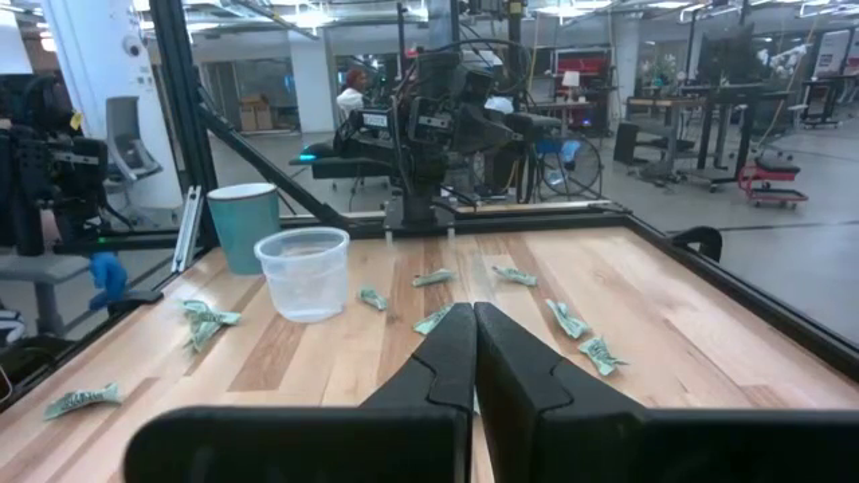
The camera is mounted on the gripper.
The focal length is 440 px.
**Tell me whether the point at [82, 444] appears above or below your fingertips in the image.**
below

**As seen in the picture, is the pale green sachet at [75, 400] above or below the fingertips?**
below

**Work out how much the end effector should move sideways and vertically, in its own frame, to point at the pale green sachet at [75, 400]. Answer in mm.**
left: 313 millimeters, down: 196 millimeters

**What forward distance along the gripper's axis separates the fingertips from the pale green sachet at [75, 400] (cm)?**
~20.0 centimeters

